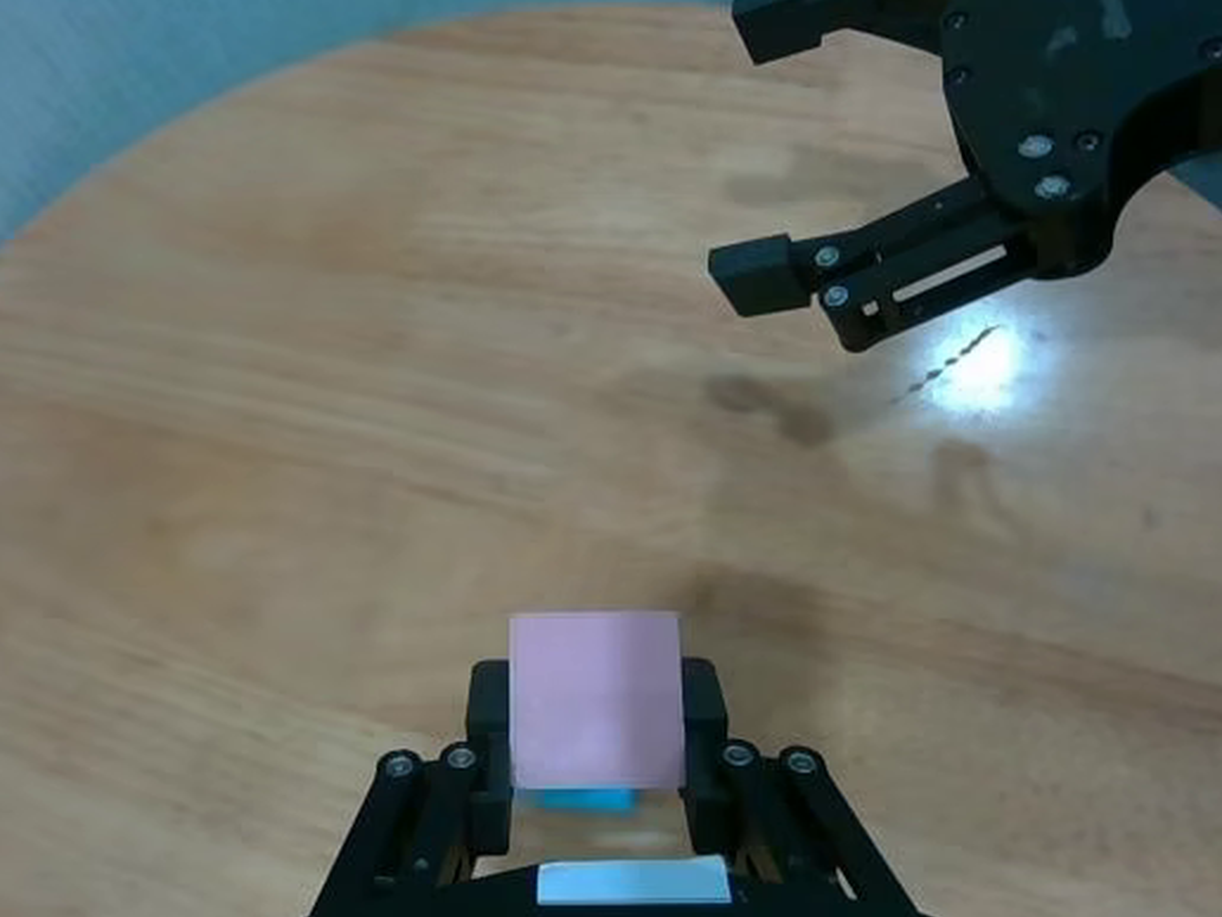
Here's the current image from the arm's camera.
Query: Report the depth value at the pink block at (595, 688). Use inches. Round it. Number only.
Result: 6
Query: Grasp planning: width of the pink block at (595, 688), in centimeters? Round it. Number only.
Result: 3
